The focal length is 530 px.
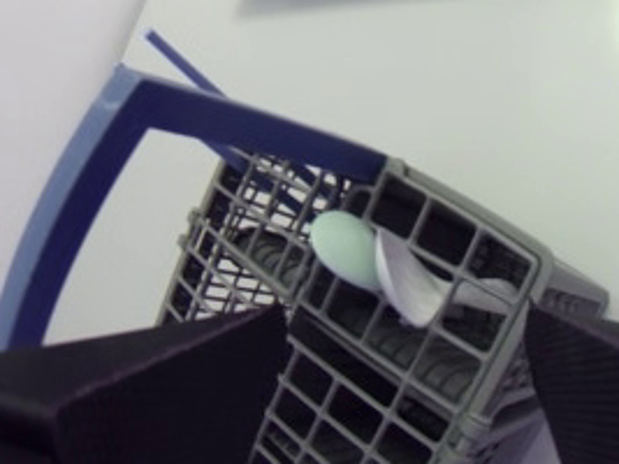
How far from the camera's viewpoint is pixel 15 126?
57.0 centimetres

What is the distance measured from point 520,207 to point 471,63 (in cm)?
9.5

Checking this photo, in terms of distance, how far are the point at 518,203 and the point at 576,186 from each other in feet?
0.105

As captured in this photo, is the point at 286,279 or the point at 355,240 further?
the point at 286,279

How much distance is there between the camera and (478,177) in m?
0.272

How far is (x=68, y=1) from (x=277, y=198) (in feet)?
1.807

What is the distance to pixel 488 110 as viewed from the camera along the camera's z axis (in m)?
0.275

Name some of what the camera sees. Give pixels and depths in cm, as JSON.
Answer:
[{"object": "pale spoon", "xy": [341, 240], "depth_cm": 14.0}]

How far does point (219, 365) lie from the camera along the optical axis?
0.295 ft

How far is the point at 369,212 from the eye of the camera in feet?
0.543

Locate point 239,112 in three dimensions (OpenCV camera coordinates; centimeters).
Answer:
(-1.7, -2.9, 12.5)

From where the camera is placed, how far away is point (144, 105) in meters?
0.109

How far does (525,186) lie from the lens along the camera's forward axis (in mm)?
253

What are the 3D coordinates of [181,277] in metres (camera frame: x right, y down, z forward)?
(-0.057, 0.021, 0.230)

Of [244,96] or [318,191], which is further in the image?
[244,96]

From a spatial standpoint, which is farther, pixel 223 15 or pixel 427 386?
pixel 223 15

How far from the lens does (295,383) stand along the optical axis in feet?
0.576

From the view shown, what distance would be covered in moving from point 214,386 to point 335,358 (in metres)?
0.089
